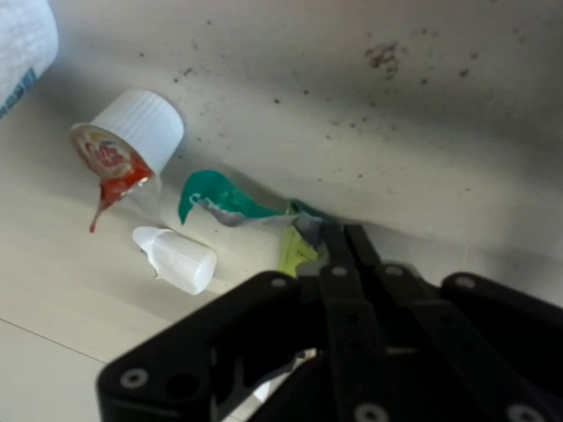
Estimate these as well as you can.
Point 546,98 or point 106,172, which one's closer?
Point 546,98 is closest.
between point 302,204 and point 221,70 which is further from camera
Point 302,204.
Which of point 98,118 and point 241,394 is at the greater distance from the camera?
Point 98,118 sits farther back.
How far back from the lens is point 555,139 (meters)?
0.120 m or so.
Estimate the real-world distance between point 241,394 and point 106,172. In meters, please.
0.092 m or so.
